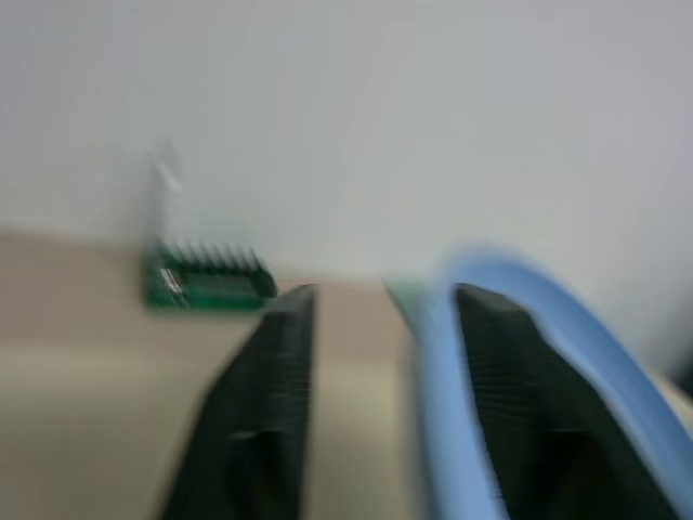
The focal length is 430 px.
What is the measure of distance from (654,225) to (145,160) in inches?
34.40

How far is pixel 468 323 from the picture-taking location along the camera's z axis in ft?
0.291

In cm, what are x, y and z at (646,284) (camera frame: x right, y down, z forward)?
(59.2, 4.4, 83.4)

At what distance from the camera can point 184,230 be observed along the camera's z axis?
545mm

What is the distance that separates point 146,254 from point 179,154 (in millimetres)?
139

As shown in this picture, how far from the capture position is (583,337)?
248 millimetres

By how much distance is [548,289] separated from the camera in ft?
0.794

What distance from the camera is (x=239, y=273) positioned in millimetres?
587

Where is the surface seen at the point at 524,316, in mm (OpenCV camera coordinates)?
(33, 10, 80)

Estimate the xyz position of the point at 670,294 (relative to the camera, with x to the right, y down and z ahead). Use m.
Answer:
(0.654, 0.065, 0.851)

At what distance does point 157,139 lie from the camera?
1.634 feet

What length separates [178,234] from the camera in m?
0.546

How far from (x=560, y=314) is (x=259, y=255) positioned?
42.1cm

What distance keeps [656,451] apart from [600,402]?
209mm

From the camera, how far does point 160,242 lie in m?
0.547

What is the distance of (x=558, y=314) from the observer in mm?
244

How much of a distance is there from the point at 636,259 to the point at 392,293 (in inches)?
20.06

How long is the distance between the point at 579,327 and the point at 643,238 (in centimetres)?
70.5
